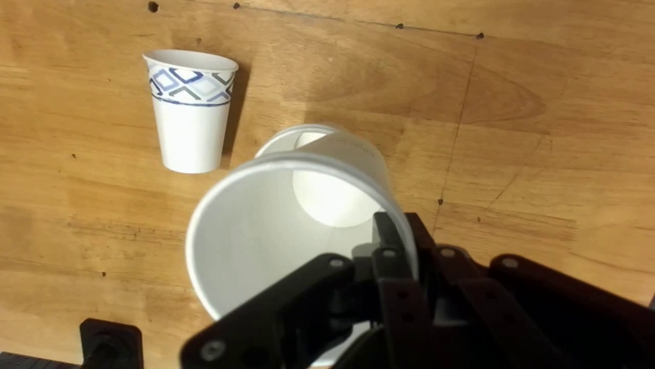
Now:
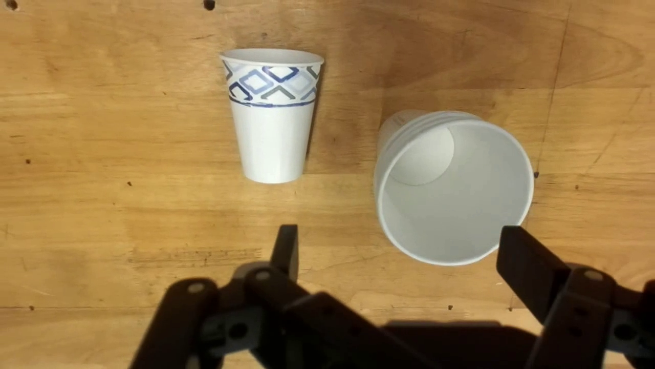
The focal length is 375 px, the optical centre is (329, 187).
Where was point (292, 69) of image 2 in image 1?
[196, 74]
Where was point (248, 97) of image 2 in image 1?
[160, 93]
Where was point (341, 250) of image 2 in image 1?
hidden
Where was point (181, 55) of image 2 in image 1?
[126, 48]
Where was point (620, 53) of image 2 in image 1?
[523, 99]
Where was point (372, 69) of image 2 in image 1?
[292, 83]
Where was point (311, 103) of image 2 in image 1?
[221, 106]
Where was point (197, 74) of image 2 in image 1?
[139, 66]
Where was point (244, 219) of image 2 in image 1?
[171, 202]
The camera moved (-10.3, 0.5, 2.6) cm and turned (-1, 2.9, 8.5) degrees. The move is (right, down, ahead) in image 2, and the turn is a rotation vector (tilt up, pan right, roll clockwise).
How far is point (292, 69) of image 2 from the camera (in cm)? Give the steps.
In image 1: (196, 74)
Lens distortion: small
With the camera's turn undone = (196, 74) rotated by (1, -2.9, -8.5) degrees = (157, 87)
Disparity in x = 157 - 292 = -135 px
Pixels from centre = 157 - 329 = -172 px
Depth = (focal length · move right - pixels from centre · move ahead) / disparity = (375 · (-10.3) - (-172) · 2.6) / (-135) = (-3862.5 - (-447.2)) / (-135) = -3415.3 / (-135) = 25.3 cm
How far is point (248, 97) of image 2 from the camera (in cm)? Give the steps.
In image 1: (160, 93)
Lens distortion: small
With the camera's turn undone = (160, 93) rotated by (1, -2.9, -8.5) degrees = (123, 112)
Disparity in x = 123 - 248 = -125 px
Pixels from centre = 123 - 329 = -206 px
Depth = (focal length · move right - pixels from centre · move ahead) / disparity = (375 · (-10.3) - (-206) · 2.6) / (-125) = (-3862.5 - (-535.6)) / (-125) = -3326.9 / (-125) = 26.6 cm
